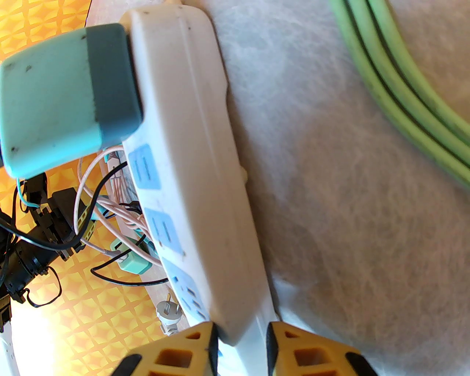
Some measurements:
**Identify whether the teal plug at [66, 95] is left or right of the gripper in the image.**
left

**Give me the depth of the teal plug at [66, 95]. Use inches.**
1.9

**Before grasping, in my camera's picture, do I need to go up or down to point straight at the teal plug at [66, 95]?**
up

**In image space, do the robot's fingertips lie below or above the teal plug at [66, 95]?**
below

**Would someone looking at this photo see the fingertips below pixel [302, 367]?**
no

